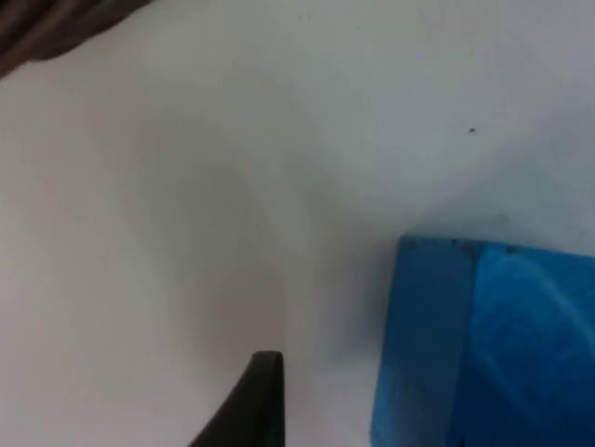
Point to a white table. 185,185
